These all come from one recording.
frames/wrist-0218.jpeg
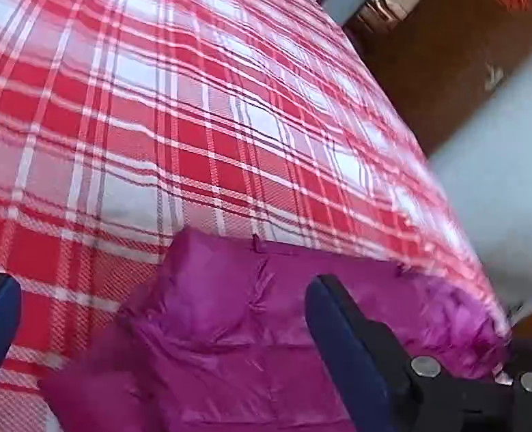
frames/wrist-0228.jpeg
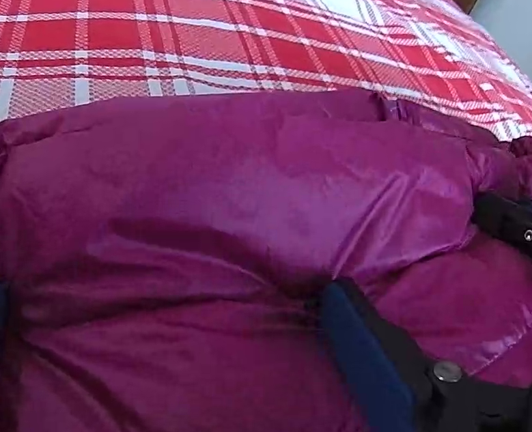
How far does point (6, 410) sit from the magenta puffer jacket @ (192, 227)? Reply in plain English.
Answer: Somewhere around 0.08 metres.
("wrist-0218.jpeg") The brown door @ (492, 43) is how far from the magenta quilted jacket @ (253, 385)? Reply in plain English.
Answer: 2.65 metres
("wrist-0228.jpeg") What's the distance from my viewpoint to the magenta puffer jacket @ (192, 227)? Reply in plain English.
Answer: Somewhere near 0.13 metres.
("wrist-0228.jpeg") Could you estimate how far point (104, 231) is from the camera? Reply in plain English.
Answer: 0.12 metres, roughly.
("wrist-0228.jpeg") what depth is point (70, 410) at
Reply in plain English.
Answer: Maybe 0.10 metres.
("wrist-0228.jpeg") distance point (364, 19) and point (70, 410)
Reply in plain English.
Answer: approx 0.44 metres
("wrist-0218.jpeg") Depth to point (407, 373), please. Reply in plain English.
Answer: 0.09 metres, roughly.
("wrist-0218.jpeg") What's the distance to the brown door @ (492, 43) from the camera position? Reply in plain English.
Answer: Its depth is about 2.18 metres.
